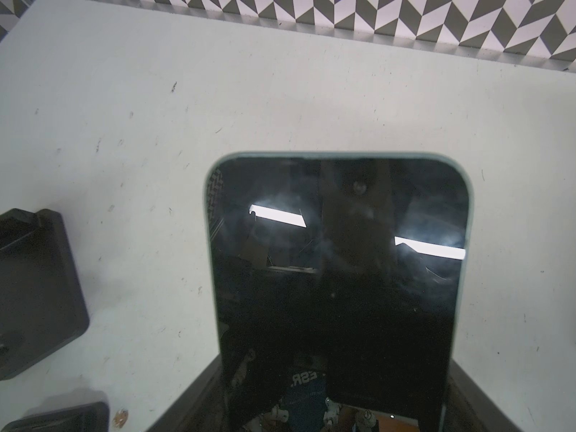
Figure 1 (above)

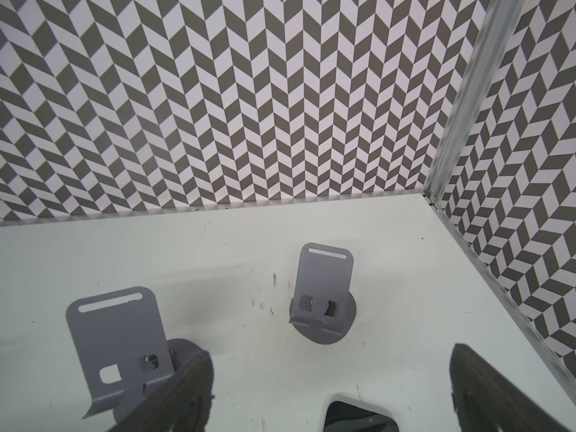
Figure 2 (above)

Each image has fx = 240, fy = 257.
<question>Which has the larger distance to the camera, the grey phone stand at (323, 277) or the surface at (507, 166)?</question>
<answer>The surface at (507, 166)</answer>
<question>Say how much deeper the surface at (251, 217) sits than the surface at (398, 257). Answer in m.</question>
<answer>0.089m</answer>
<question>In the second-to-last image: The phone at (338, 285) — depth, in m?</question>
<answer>0.063m</answer>
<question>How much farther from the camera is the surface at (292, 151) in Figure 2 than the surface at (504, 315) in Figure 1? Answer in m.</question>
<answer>0.273m</answer>
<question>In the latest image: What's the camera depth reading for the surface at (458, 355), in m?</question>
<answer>0.078m</answer>
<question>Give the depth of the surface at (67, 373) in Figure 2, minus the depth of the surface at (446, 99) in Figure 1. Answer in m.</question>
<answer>0.045m</answer>
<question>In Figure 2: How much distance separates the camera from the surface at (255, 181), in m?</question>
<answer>0.463m</answer>
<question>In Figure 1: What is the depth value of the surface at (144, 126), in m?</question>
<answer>0.280m</answer>
